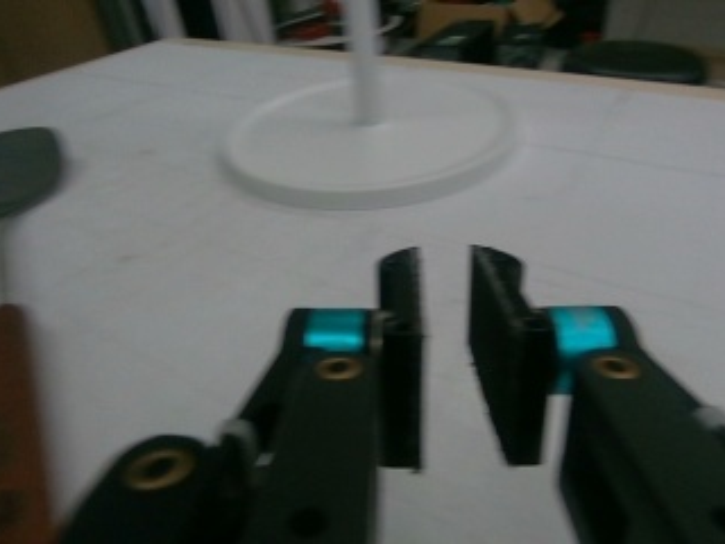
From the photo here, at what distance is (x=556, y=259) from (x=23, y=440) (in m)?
0.220

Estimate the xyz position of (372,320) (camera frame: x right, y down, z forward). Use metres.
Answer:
(0.002, 0.008, 0.081)

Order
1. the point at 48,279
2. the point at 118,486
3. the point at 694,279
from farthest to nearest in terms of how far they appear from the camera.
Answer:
1. the point at 48,279
2. the point at 694,279
3. the point at 118,486

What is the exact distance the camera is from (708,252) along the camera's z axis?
0.219 metres

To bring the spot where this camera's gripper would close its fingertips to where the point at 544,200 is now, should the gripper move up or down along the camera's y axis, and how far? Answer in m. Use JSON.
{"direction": "up", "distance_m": 0.046}

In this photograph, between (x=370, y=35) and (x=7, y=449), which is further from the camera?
(x=370, y=35)

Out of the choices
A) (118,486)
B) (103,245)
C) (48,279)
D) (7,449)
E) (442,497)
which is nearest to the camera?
(118,486)

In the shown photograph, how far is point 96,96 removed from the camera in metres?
0.506

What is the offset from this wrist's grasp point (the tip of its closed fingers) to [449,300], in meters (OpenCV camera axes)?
(0.022, 0.006, 0.102)

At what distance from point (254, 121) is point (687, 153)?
0.299 meters

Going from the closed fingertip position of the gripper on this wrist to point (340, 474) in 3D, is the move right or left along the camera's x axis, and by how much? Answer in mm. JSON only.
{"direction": "left", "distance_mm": 18}

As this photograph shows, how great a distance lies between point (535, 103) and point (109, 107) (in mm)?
383

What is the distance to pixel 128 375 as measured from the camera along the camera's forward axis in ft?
0.655

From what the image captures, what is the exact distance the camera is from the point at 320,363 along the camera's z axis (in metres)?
0.067

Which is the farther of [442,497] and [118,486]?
[442,497]

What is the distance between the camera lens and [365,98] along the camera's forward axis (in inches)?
13.29

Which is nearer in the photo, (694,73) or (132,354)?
(132,354)

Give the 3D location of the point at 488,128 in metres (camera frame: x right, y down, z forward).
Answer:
(0.085, -0.097, 0.326)

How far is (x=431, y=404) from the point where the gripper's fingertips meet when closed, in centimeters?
7.3

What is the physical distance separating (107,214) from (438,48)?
1.600 meters

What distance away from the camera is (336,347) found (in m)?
0.077

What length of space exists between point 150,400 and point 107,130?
0.319 m

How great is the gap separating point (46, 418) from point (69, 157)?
26.5 centimetres

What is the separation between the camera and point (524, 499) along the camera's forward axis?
0.465 ft

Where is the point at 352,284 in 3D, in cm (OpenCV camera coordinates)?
(-0.4, 0.6, 22.9)

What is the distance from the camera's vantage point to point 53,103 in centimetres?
50.1

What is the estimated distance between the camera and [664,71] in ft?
3.299
